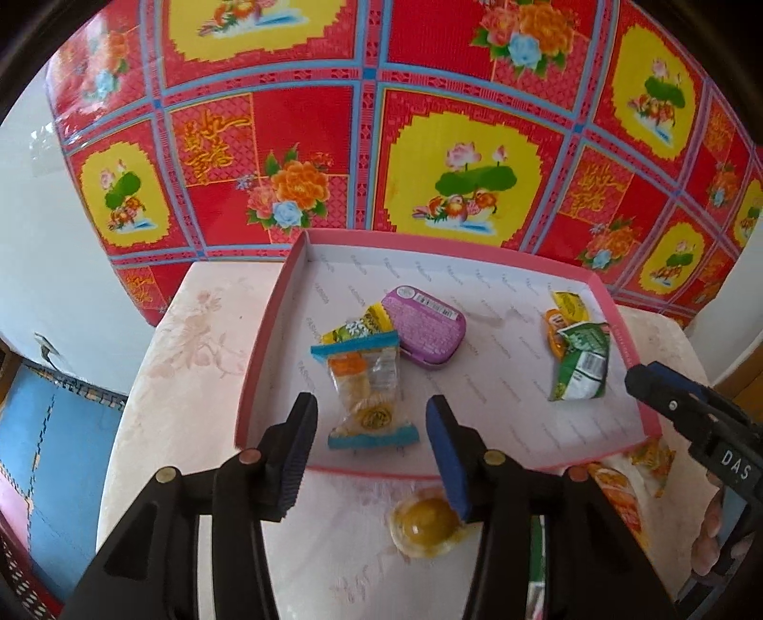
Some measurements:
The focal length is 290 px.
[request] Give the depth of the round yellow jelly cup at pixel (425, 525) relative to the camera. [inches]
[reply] The round yellow jelly cup at pixel (425, 525) is at a depth of 4.4 inches.
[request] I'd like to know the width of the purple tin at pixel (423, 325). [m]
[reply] The width across the purple tin at pixel (423, 325) works out to 0.053 metres.
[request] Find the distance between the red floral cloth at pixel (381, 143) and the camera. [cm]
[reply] Relative to the camera, the red floral cloth at pixel (381, 143) sits at a depth of 16.1 centimetres.
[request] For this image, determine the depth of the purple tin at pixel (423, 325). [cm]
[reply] The distance from the camera to the purple tin at pixel (423, 325) is 17.9 centimetres.
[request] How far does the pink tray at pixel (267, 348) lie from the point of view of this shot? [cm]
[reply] Measured from the camera, the pink tray at pixel (267, 348) is 16.0 centimetres away.
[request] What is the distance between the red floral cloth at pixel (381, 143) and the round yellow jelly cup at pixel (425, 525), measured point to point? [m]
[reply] The real-world distance between the red floral cloth at pixel (381, 143) and the round yellow jelly cup at pixel (425, 525) is approximately 0.216 metres.
